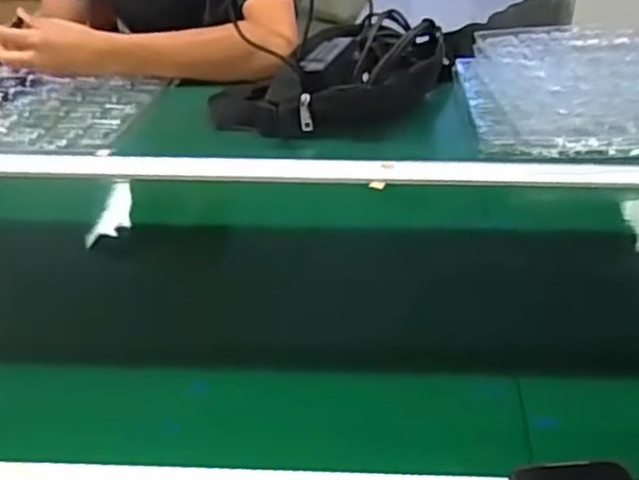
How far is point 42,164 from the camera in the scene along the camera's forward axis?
0.854 m

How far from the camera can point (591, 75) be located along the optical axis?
875mm

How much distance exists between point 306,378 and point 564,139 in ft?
1.529

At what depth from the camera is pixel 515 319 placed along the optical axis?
1085 mm

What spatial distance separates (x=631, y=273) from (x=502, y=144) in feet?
1.186

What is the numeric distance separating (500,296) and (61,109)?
70.2cm

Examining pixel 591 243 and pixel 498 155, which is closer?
pixel 498 155

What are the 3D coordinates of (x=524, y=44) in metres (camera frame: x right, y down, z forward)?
(0.302, -0.283, 1.004)

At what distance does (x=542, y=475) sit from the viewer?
0.390m

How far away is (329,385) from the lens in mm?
927

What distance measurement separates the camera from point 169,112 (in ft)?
3.105

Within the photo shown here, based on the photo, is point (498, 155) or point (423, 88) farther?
point (423, 88)

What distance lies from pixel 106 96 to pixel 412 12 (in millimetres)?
1967

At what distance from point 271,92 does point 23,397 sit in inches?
19.51

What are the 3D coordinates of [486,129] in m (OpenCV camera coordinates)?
(0.211, -0.136, 0.852)

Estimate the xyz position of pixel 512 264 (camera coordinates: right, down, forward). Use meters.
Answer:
(0.312, 0.041, 1.069)

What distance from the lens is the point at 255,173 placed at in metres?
0.830

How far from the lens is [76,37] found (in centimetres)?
97.5

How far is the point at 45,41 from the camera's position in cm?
98.7

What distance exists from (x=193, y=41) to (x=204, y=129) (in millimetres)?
142
